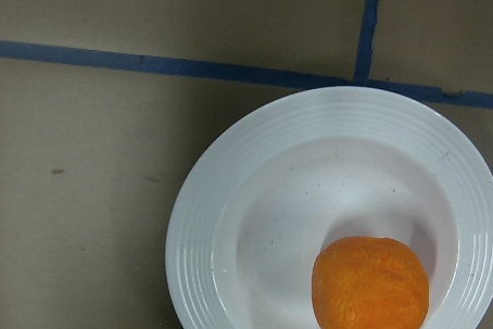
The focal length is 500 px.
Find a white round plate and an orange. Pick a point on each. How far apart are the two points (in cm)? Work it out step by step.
White round plate: at (328, 164), depth ~ 34.7 cm
Orange: at (369, 280), depth ~ 32.9 cm
Difference in the image plane ~ 8.2 cm
Depth difference = 34.7 - 32.9 = 1.8 cm
Straight-line distance = sqrt(difference in the image plane**2 + depth difference**2) = sqrt(8.2**2 + 1.8**2) = 8.4 cm
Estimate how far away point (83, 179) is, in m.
0.36
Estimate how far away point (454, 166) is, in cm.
34.7
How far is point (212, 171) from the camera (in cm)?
33.6
